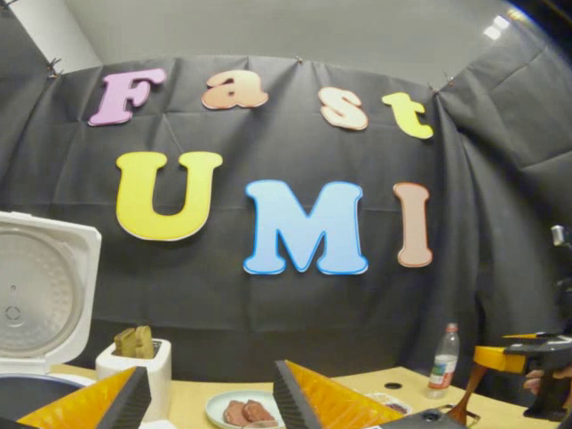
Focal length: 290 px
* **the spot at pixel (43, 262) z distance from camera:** 27.1 centimetres
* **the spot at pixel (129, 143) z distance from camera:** 87.6 centimetres
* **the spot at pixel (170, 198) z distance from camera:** 84.6 centimetres
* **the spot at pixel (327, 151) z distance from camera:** 98.5 centimetres
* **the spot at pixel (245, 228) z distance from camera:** 85.7 centimetres
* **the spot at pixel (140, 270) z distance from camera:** 76.2 centimetres
